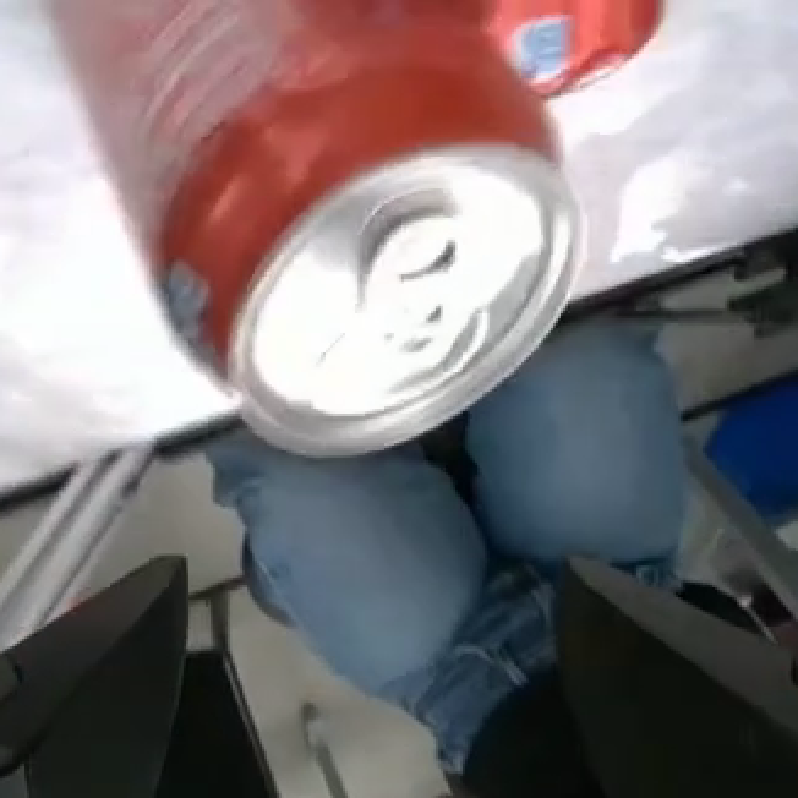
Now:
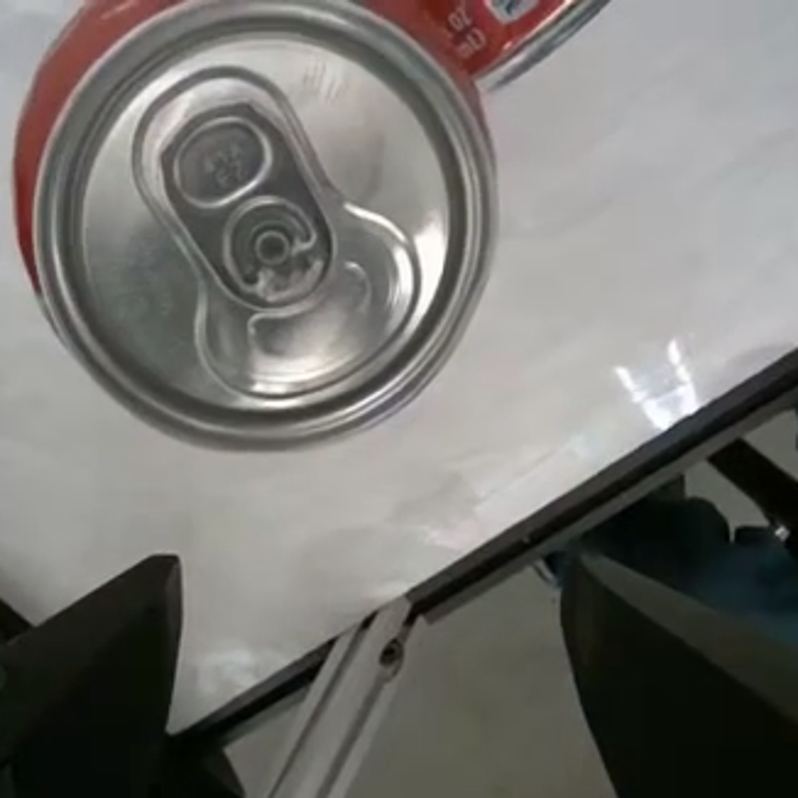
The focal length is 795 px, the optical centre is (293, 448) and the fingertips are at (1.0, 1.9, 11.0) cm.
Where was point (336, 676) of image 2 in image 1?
[78, 503]
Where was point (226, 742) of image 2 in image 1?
out of view
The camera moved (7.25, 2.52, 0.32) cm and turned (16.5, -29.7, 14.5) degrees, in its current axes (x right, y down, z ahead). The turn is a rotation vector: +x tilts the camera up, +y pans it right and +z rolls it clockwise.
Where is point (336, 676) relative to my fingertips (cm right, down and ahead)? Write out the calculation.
In image 1: (78, 503)
Lens distortion: small
Corrected for the turn = (78, 503) rotated by (-16.5, 29.7, -14.5) degrees = (552, 750)
Parallax in x = 552 − 336 = 216 px
Pixels from centre = 552 − 293 = 259 px
Depth = (focal length × move right − pixels from centre × move ahead) / parallax = (795 × 7.25 − 259 × 0.32) / 216 = (5763.75 − 82.88) / 216 = 5680.87 / 216 = 26.3 cm
Right of the camera = (x − centre x) × depth / focal length = (336 − 293) × 26.3 / 795 = 1.4 cm
Down from the camera = (y − centre y) × depth / focal length = (676 − 448) × 26.3 / 795 = 7.5 cm
Offset = (right, down, depth) − fingertips = (1.4, 7.5, 26.3) − (1.0, 1.9, 11.0) = (0.4, 5.6, 15.3) cm
Between the fingers? no
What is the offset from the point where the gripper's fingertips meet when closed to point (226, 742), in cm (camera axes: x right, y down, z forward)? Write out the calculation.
In image 1: out of view, so can't triangulate
Depth ≈ 28.4 cm
Right of the camera = (x − centre x) × depth / focal length = (226 − 293) × 28.4 / 795 = -2.4 cm
Down from the camera = (y − centre y) × depth / focal length = (742 − 448) × 28.4 / 795 = 10.5 cm
Offset = (right, down, depth) − fingertips = (-2.4, 10.5, 28.4) − (1.0, 1.9, 11.0) = (-3.4, 8.6, 17.4) cm
Between the fingers? no
